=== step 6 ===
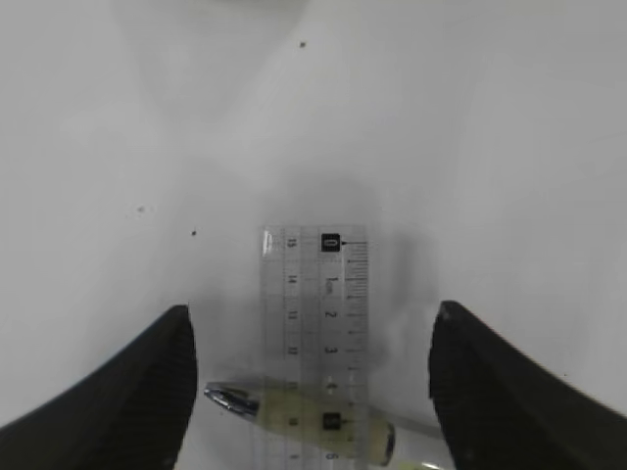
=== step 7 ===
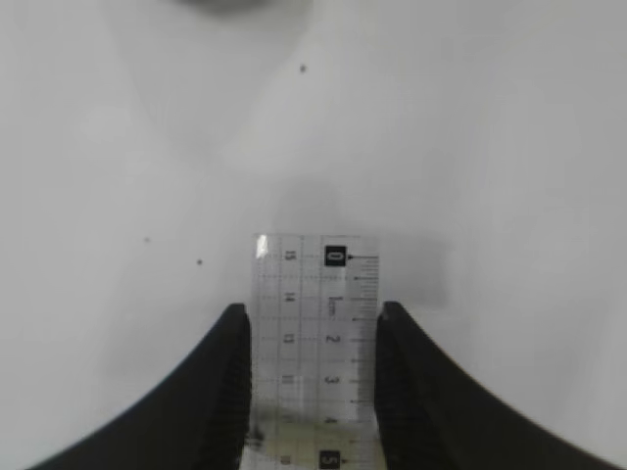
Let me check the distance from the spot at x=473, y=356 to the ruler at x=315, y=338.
4.8cm
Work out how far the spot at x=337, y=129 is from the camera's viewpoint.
13.5cm
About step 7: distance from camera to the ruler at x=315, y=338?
13.2cm
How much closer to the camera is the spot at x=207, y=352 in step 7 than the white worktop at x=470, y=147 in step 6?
5.3cm
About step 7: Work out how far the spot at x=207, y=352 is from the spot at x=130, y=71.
8.3cm
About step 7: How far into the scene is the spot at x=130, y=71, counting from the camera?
13.3cm
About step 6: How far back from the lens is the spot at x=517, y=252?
14.6cm
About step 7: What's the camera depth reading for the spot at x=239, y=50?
13.2cm
